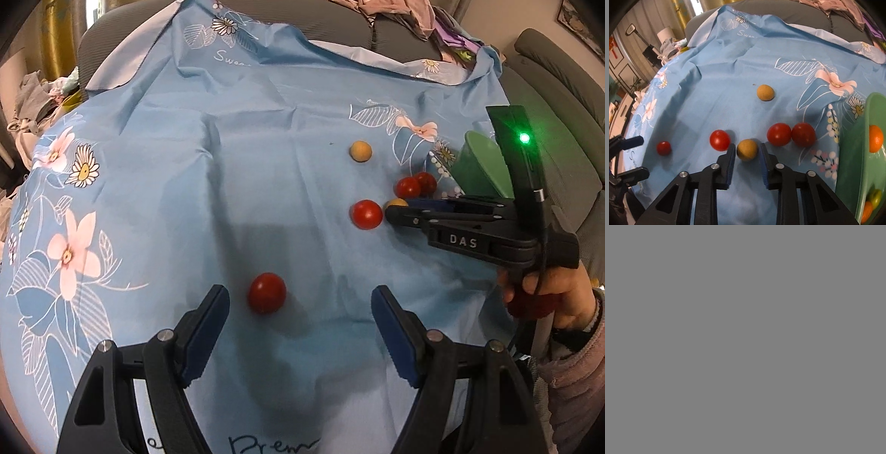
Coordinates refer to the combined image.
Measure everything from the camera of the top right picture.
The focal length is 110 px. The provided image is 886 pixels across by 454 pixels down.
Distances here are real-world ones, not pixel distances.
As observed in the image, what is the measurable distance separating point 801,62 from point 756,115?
0.138 meters

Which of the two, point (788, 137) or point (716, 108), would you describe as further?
point (716, 108)

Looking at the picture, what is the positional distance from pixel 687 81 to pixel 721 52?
113 mm

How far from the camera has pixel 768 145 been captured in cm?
13.2

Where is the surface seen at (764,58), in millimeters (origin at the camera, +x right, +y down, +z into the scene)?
(36, -123, 191)

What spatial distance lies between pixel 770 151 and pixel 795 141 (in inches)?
1.28

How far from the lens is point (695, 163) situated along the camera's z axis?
135 millimetres

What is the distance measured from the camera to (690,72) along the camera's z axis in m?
0.213

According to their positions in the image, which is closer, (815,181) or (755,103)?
(815,181)

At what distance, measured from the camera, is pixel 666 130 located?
166mm

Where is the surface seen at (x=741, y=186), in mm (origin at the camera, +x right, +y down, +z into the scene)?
(-7, 82, 110)

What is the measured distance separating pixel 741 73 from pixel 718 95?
6.5 cm

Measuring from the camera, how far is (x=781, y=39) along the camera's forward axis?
1.000ft

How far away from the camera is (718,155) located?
5.39 inches

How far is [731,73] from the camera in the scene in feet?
0.699

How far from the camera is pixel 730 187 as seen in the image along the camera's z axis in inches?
4.38

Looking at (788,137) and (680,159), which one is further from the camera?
(680,159)
